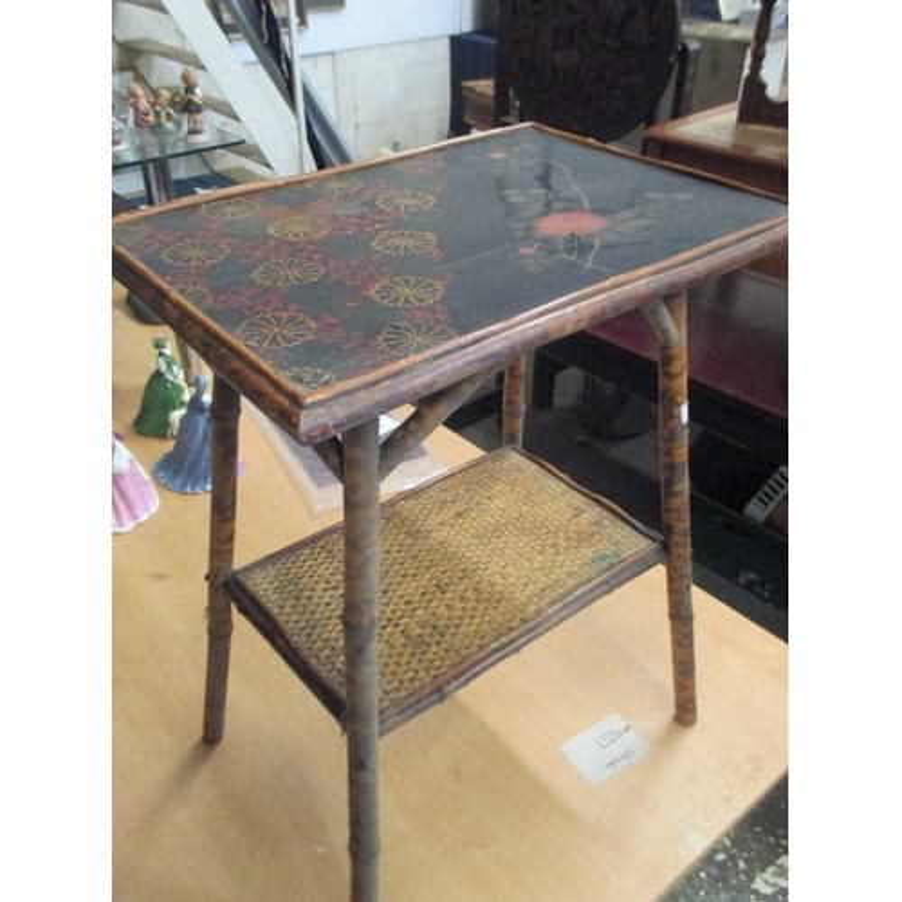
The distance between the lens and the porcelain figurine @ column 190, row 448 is 76 in.
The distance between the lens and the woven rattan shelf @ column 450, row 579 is 59 in.
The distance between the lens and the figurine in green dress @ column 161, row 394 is 80 in.
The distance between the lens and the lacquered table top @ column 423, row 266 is 49 in.
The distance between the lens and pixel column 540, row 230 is 51 in.
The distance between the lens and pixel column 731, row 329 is 88 in.
